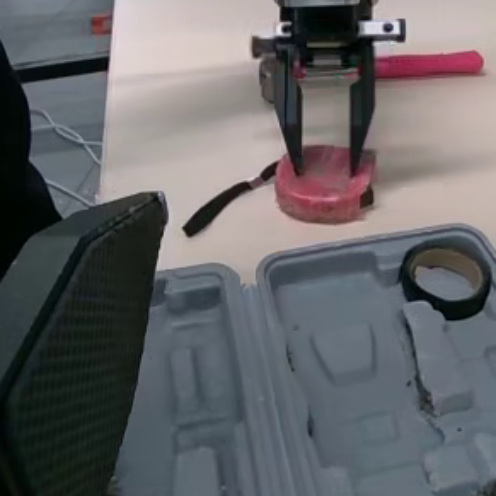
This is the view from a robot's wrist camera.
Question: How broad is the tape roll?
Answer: 4.3 cm wide.

